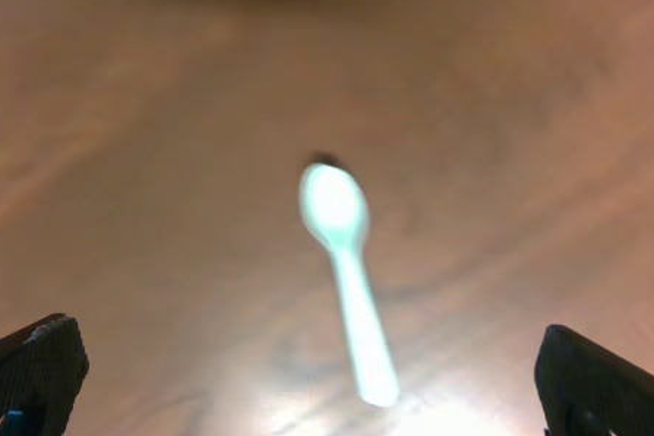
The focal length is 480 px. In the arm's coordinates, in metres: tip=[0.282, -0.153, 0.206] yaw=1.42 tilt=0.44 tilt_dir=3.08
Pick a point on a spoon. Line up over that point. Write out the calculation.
Spoon: pixel (334, 211)
Spot straight below the gripper: (317, 241)
Error right in the image ~ 0.010 m
Error up in the image ~ 0.020 m
Image right, in the arm's axes = (cos(yaw), sin(yaw)) = (cos(1.42), sin(1.42)) = (0.150, 0.989)
Image up, in the arm's axes = (-sin(yaw), cos(yaw)) = (-0.989, 0.150)
Move = error right * image right + error up * image up = 0.010 * (0.150, 0.989) + 0.020 * (-0.989, 0.150) = (-0.018, 0.013) m
Target = tip + move = (0.282, -0.153) + (-0.018, 0.013) = (0.264, -0.140) m
Distance to move = sqrt((-0.018)**2 + 0.013**2) = 0.022 m
Already lined up (within 0.02 m)? 0.022 >= 0.02, so no
